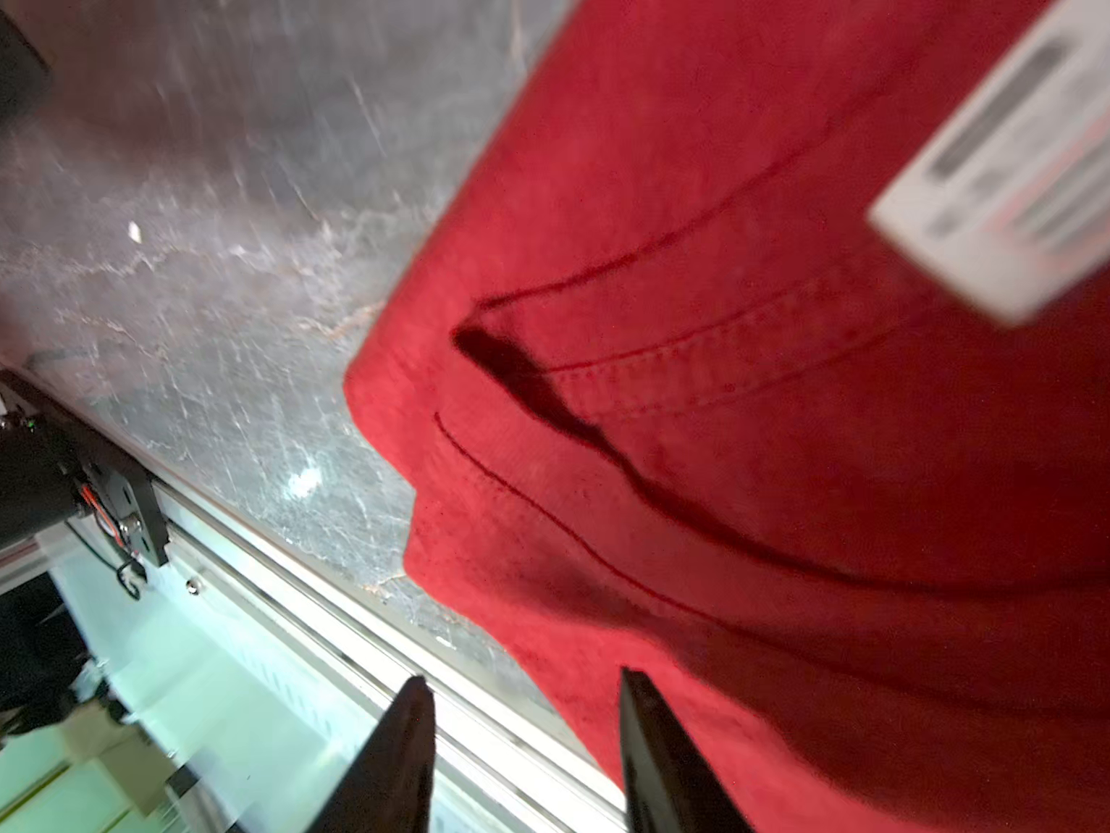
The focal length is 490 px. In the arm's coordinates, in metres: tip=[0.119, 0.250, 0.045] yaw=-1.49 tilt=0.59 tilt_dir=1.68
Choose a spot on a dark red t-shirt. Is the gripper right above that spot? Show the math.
Dark red t-shirt: pixel (780, 487)
Spot straight below the gripper: (590, 603)
Offset right in the image ~ 0.032 m
Offset up in the image ~ 0.041 m
Image right, in the arm's axes = (cos(yaw), sin(yaw)) = (cos(-1.49), sin(-1.49)) = (0.081, -0.997)
Image up, in the arm's axes = (-sin(yaw), cos(yaw)) = (0.997, 0.081)
Move = offset right * image right + offset up * image up = 0.032 * (0.081, -0.997) + 0.041 * (0.997, 0.081) = (0.043, -0.029) m
New position = tip + move = (0.119, 0.250) + (0.043, -0.029) = (0.162, 0.221) m
Length of the move = sqrt(0.043**2 + (-0.029)**2) = 0.052 m
Lined up (within 0.02 m)? 0.052 >= 0.02, so no
